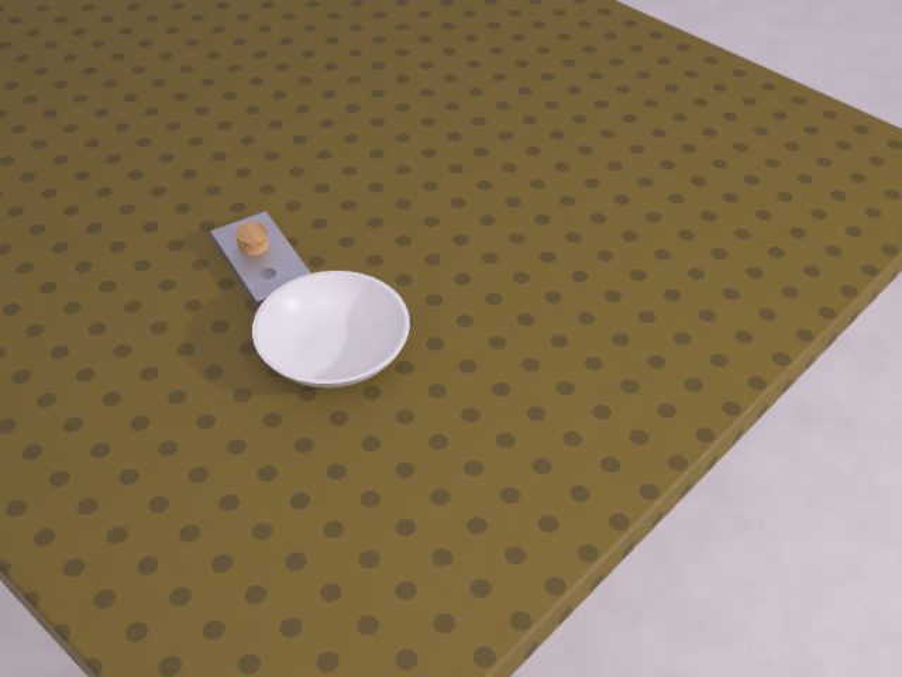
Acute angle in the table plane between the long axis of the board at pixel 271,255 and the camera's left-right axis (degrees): 60 deg
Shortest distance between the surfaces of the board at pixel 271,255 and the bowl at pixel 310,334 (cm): 1.4 centimeters
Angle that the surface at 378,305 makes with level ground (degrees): 50 deg
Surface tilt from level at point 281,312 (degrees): 51 deg
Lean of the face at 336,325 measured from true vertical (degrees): 89 deg
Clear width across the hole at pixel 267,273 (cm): 1.2 centimeters
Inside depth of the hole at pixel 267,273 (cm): 0.5 centimeters
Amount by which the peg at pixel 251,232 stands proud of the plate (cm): 1.2 centimeters
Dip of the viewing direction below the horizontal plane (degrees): 47 deg
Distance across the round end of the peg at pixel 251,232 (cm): 2.3 centimeters
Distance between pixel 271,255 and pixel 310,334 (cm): 8.0 centimeters
